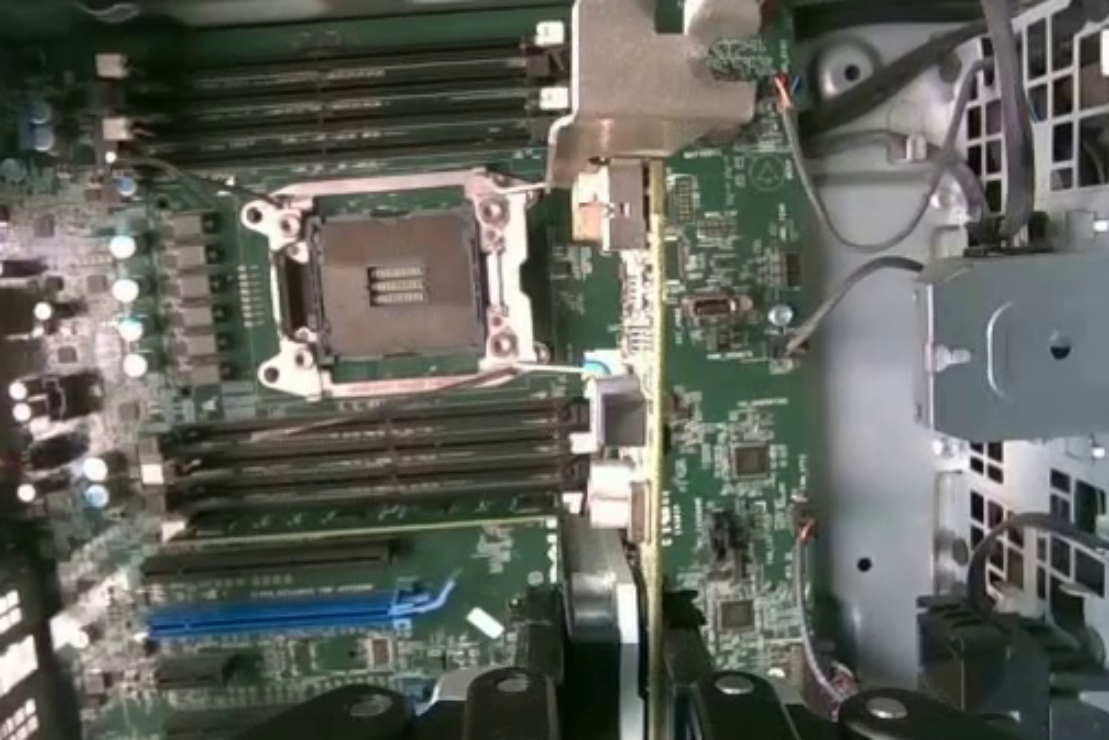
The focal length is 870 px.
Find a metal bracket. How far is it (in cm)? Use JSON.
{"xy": [1048, 342], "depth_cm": 23.0}
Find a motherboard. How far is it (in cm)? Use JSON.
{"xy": [313, 384], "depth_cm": 30.7}
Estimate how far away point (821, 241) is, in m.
0.312
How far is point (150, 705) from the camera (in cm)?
32.3
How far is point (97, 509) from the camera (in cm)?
31.3
